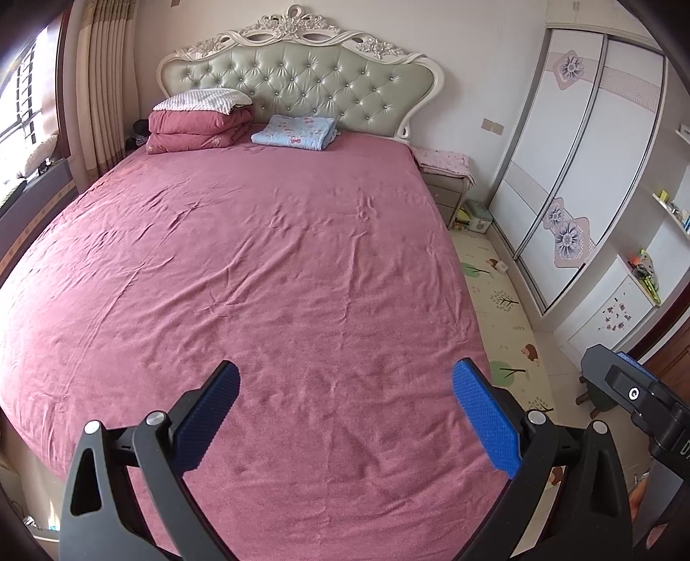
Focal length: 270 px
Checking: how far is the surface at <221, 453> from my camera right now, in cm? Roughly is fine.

around 36 cm

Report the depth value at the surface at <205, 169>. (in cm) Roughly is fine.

around 106 cm

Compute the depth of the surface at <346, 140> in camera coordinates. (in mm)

around 1513 mm

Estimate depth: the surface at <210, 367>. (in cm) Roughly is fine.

around 47 cm

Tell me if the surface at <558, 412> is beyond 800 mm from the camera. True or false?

true

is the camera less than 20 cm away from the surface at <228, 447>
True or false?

false

